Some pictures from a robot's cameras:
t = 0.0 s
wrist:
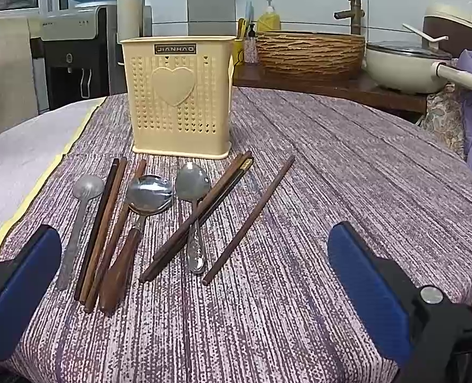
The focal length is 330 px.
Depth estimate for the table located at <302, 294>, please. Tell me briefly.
It's roughly 22.6 cm from the lens.
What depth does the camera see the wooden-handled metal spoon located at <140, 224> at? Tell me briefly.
Roughly 29.1 cm from the viewpoint.
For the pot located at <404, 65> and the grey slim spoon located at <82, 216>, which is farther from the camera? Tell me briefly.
Probably the pot.
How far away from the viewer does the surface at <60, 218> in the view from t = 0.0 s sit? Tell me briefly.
It's roughly 28.8 cm from the lens.
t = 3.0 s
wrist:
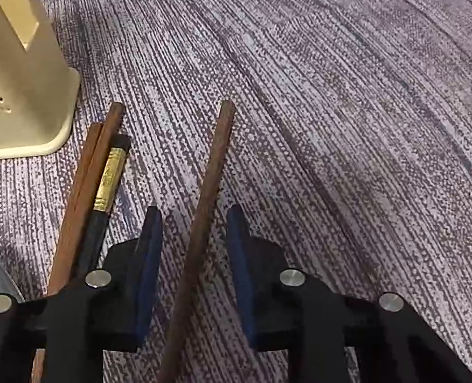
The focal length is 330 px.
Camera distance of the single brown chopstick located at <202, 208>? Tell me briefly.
It's 14.1 cm away.
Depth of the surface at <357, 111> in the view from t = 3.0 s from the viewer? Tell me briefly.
Depth: 16.2 cm.
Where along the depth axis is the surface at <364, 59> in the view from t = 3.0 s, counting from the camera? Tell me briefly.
It's about 17.9 cm away.
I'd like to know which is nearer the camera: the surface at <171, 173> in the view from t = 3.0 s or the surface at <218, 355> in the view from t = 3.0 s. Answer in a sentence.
The surface at <218, 355> in the view from t = 3.0 s is closest.
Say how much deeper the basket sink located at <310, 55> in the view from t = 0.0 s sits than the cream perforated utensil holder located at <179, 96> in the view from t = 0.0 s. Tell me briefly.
Just about 50.7 cm.
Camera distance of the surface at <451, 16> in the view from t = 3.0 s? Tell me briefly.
Roughly 20.1 cm.
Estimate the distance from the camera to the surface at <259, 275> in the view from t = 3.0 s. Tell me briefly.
That's 8.7 cm.
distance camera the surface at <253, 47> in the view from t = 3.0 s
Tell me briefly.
Depth: 18.2 cm.
